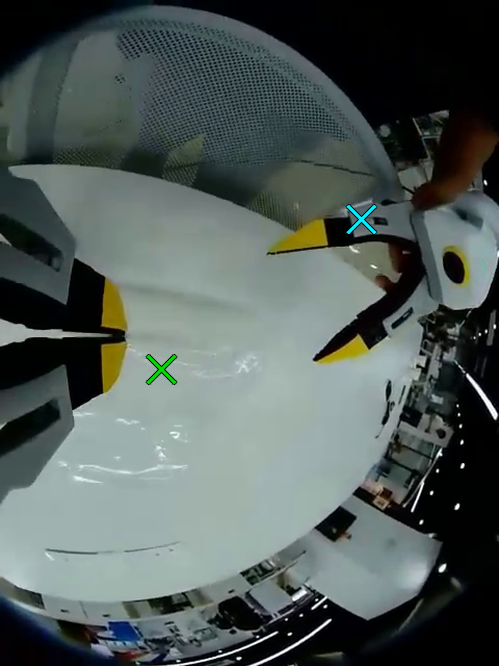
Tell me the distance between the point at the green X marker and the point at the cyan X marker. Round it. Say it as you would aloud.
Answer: Twenty-two centimetres.
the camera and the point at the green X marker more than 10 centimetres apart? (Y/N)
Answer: Y.
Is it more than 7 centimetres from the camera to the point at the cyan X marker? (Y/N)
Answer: Y.
